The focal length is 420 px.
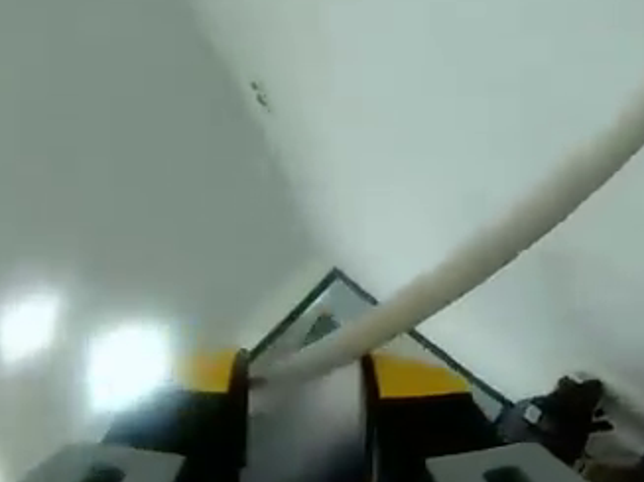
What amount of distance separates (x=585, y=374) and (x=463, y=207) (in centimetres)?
87.3

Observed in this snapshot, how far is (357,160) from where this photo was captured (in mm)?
1391

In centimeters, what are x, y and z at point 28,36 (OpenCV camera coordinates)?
(-94.4, -61.1, 97.3)

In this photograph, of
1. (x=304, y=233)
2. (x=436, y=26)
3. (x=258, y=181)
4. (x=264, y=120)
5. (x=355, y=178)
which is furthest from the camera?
(x=304, y=233)

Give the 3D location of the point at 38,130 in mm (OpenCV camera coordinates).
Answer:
(-996, -346, 1187)

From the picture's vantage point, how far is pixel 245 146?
76.81 inches

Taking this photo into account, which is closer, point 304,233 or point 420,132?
point 420,132

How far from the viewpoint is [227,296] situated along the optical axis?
251.7cm

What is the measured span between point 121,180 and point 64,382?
1.281m

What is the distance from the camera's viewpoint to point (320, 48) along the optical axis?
3.296 feet

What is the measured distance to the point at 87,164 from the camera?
1.405 meters

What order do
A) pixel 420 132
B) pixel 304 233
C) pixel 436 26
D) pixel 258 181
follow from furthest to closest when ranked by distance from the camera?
1. pixel 304 233
2. pixel 258 181
3. pixel 420 132
4. pixel 436 26

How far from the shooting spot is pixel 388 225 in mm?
1650

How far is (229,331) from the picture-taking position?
2744 millimetres

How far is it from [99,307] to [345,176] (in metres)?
1.343

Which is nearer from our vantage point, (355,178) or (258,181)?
(355,178)

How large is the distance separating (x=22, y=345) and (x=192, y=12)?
1.723m

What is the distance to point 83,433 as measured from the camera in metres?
2.267

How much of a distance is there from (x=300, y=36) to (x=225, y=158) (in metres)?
0.977

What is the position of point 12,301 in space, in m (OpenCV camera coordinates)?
(-1.334, 0.337, 1.464)

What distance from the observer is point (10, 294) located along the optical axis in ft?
4.728

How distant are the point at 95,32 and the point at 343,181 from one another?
3.584ft

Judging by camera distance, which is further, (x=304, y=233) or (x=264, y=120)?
(x=304, y=233)
